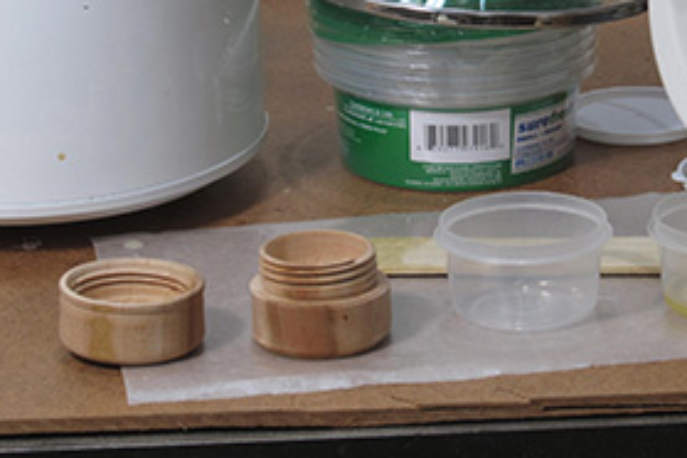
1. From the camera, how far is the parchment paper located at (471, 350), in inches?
42 inches or so.
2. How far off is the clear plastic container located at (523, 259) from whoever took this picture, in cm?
Around 109 centimeters.
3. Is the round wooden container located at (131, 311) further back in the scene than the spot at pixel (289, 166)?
no
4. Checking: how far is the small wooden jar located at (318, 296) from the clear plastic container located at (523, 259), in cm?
My estimate is 9 centimeters.
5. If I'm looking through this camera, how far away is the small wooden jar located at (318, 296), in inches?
Roughly 42 inches.
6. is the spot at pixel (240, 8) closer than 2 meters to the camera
yes
